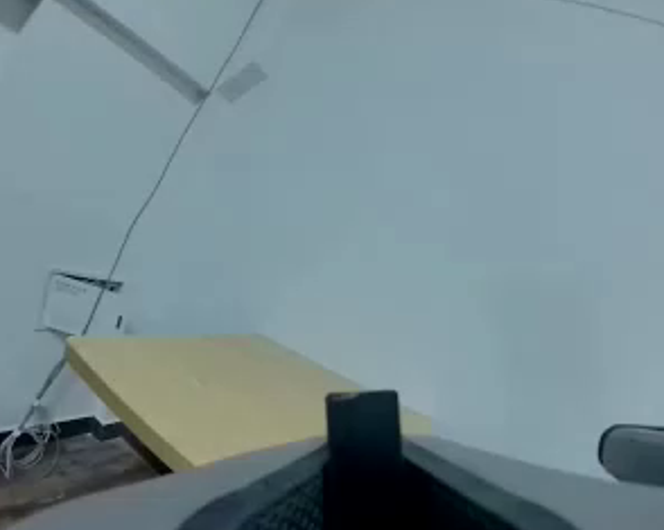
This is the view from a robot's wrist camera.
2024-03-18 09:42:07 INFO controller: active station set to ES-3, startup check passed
Q1. By how much does the camera's distance to the surface at (459, 222) exceed its distance to the table at pixel (213, 386) (mm)? Number only.
A1. 278

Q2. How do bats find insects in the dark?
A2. Many bats make high-pitched calls and listen for the echoes that bounce back from insects.

Q3. How far back from the lens is the surface at (348, 420) (mm)? Number only.
A3. 96

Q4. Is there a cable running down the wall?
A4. Yes, a thin dark one.

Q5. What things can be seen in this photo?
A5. A pale wall with a thin cable, a white box-like panel, a yellowish flat-topped surface, some coiled pale cable, and dark and grey parts at the bottom edge.

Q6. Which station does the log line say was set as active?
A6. ES-3

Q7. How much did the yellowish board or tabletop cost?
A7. Can't tell from the photo.

